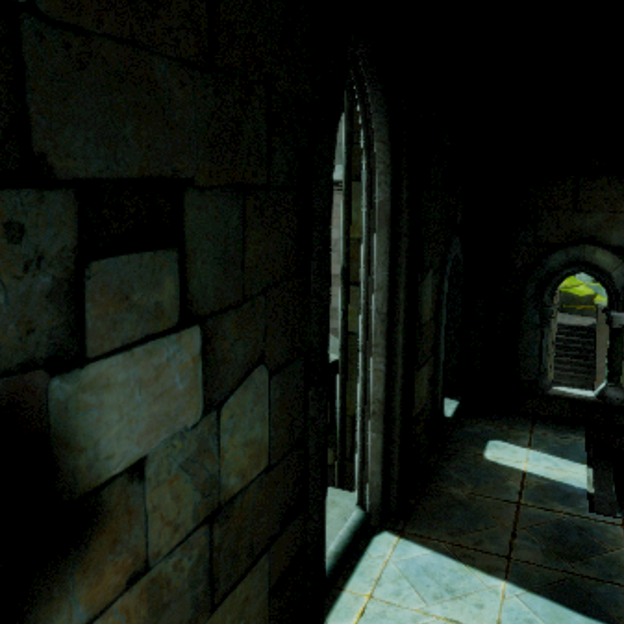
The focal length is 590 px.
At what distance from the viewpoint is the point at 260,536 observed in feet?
10.0

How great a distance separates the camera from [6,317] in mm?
1547

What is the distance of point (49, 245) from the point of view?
5.38ft

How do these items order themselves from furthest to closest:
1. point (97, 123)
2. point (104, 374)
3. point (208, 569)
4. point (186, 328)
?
point (208, 569)
point (186, 328)
point (104, 374)
point (97, 123)

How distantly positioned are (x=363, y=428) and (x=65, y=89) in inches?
175

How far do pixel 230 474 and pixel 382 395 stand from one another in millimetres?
2797

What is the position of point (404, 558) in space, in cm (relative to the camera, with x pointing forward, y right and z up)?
(515, 79, -206)

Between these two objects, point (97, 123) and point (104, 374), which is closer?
point (97, 123)

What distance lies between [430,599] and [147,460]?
336 centimetres

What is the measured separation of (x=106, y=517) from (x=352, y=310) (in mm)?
4033

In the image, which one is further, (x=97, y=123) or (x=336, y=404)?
(x=336, y=404)

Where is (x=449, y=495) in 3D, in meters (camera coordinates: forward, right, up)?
(6.14, 1.40, -1.85)

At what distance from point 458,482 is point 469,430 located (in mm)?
1420

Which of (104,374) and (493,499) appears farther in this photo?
(493,499)

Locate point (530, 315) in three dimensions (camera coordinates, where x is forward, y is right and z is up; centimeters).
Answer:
(789, 294, -4)

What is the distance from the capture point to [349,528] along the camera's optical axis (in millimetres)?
5371

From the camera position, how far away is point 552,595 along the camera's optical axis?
185 inches

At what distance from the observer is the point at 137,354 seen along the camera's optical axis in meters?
2.03

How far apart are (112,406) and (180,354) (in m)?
0.37

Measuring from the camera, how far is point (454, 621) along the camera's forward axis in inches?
175

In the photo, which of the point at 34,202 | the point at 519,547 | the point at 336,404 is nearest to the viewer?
the point at 34,202

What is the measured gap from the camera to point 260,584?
3.11 meters

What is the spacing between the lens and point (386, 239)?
5.02 metres
